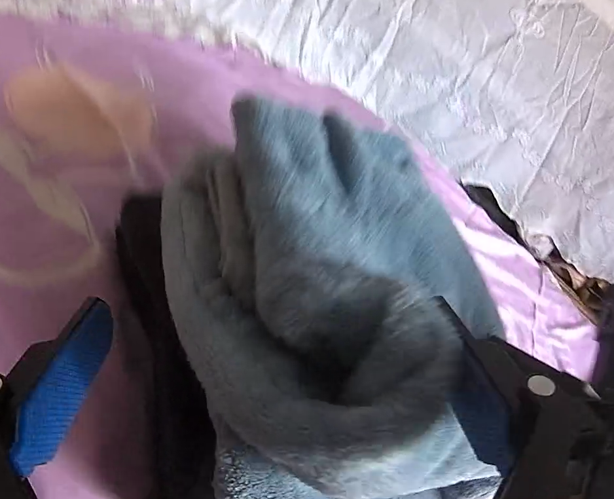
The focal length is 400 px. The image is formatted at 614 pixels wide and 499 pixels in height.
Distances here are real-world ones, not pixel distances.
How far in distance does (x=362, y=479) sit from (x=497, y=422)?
3.9 centimetres

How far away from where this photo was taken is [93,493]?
129 mm

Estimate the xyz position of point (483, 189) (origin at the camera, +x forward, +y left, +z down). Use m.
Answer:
(0.954, -0.454, -0.139)

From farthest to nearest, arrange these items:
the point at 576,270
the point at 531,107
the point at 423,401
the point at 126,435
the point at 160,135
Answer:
the point at 576,270
the point at 531,107
the point at 160,135
the point at 126,435
the point at 423,401

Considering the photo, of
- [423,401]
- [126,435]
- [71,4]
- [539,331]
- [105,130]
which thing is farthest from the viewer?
[539,331]

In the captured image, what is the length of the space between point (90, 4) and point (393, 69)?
681mm

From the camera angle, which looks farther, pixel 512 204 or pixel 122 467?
pixel 512 204

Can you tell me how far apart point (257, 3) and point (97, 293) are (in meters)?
0.859

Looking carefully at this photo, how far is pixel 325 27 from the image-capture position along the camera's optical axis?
849 mm

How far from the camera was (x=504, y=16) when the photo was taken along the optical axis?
74.9 cm

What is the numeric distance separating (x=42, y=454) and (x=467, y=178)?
102.3cm

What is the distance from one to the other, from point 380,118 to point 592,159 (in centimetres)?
57.6

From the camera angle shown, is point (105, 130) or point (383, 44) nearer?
point (105, 130)

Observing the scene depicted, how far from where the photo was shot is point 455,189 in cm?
83.6

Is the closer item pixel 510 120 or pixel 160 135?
pixel 160 135

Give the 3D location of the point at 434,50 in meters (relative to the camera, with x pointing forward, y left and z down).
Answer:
(0.832, -0.312, -0.454)

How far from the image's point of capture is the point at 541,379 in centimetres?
7.5

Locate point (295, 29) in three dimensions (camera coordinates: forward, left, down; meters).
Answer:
(0.847, 0.018, -0.515)

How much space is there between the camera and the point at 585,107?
30.78 inches

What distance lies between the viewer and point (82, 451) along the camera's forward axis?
0.454 ft

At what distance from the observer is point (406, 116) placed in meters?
0.922

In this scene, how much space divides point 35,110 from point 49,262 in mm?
156

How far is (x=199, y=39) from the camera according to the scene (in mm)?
650
